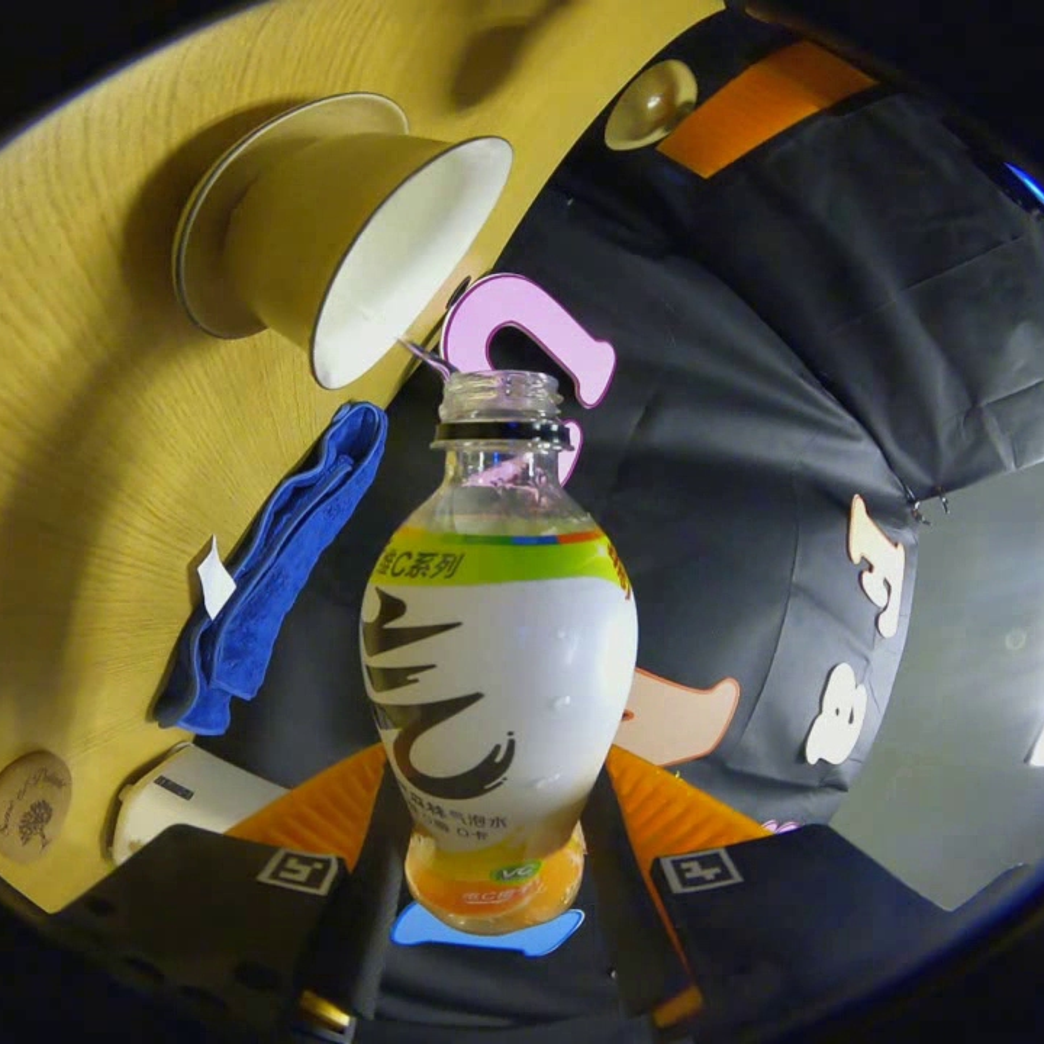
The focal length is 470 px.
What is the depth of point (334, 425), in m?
0.379
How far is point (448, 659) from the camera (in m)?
0.081
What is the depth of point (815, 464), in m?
0.807
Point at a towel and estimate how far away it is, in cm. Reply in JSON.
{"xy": [221, 650], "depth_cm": 29.6}
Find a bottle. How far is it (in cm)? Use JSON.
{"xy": [498, 611], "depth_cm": 8.2}
